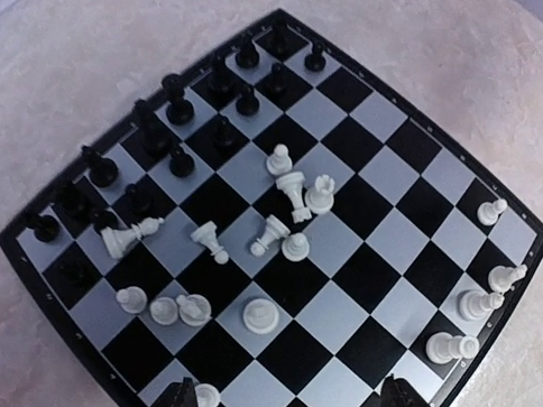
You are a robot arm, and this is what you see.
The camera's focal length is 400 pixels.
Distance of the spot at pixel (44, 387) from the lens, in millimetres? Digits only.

209

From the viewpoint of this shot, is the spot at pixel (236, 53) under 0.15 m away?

No.

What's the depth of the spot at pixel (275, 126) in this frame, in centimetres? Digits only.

26

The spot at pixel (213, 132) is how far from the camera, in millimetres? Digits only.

249

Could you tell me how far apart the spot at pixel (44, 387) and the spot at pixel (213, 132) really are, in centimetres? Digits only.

20

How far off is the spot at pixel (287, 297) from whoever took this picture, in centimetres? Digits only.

22

